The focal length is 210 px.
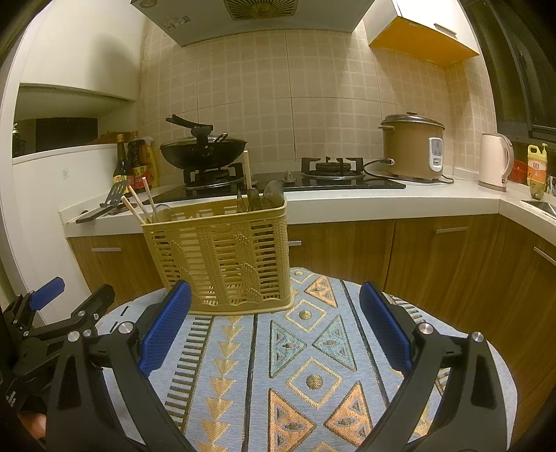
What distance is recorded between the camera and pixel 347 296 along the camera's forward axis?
11.30 inches

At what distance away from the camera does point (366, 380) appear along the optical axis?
0.524 ft

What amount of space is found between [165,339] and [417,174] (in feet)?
2.68

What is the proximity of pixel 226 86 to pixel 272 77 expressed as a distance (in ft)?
0.73

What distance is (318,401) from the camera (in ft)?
0.49

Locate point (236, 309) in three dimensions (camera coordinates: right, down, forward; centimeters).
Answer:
(-5.6, 11.4, 27.5)

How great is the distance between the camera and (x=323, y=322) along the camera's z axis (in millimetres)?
250

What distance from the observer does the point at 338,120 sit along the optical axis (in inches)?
34.90

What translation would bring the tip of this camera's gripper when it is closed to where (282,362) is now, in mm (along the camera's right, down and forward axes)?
(5, 111, 69)

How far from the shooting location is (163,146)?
0.58 metres

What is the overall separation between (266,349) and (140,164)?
0.94m

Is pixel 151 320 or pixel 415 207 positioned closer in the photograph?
pixel 151 320

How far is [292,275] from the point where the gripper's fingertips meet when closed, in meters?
0.23

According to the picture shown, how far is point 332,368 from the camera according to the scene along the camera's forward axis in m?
0.18

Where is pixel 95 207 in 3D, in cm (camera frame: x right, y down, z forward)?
(-69.0, -7.1, 59.1)

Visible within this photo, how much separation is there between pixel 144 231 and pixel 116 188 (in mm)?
380

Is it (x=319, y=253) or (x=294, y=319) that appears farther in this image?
(x=319, y=253)

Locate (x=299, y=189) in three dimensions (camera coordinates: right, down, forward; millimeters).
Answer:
(52, -86, 496)

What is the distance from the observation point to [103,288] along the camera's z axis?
0.13m

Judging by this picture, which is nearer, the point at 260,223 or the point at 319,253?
the point at 260,223

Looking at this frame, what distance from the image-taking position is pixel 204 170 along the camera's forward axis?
68.1 centimetres

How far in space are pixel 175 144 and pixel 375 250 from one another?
0.62m

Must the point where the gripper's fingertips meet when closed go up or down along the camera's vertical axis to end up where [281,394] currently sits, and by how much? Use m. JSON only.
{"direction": "down", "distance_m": 0.126}

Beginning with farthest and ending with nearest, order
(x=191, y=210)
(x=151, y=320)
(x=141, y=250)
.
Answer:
(x=141, y=250) > (x=191, y=210) > (x=151, y=320)

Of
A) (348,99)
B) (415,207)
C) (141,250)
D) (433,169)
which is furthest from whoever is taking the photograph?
(348,99)

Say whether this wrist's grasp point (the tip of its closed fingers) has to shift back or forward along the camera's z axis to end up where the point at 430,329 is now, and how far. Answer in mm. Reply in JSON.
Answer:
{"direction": "back", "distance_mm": 69}

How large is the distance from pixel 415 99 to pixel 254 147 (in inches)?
35.75
